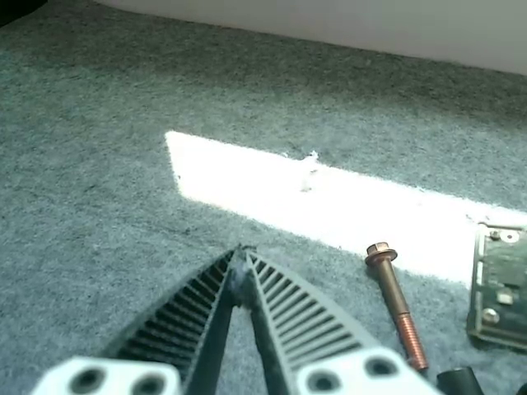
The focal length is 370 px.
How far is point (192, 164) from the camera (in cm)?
30.1
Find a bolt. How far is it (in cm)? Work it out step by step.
Position in the image: (395, 300)
Edge pixels: (376, 243), (418, 370)
Apparent span = √((418 - 376)² + (370 - 243)²) = 134 px
Actual span ≈ 7.3 cm
Distance = focal length · actual span / apparent span = 370 · 7.3 / 134 = 20.2 cm
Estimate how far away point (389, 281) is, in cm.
22.3
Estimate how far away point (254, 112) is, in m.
0.345
